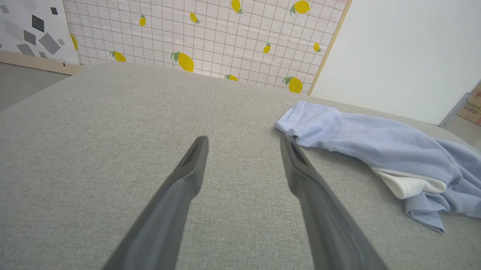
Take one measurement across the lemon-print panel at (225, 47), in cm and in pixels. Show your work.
True size ≈ 124.4 cm
Opposite edges: (79, 47), (328, 47)
Size in pixels = 328 - 79 = 249 px
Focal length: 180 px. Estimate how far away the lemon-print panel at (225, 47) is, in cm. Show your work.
Distance = focal length * true size / size in pixels = 180 * 124.4 / 249 = 89.9 cm
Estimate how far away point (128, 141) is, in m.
0.230
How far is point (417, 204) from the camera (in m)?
0.220
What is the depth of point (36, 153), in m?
0.197
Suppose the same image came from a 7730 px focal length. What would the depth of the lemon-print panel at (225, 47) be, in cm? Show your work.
Distance = focal length * true size / size in pixels = 7730 * 124.4 / 249 = 3861.9 cm
